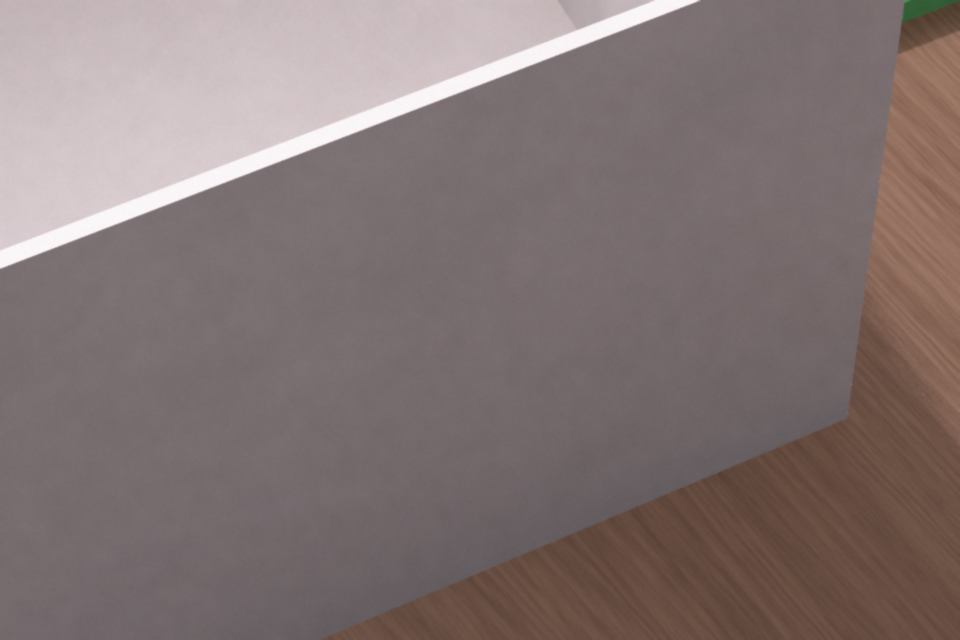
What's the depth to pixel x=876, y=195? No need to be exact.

Somewhere near 1038 millimeters.

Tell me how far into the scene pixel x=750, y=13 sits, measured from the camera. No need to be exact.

946 millimeters.

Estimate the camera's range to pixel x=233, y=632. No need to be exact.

Depth: 1057 millimeters.

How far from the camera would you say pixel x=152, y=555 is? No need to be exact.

The camera is 1008 millimeters from pixel x=152, y=555.

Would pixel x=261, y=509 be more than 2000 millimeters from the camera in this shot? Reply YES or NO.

NO

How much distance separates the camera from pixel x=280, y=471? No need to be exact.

The camera is 1006 millimeters from pixel x=280, y=471.

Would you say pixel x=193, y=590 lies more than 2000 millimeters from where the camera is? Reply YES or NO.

NO

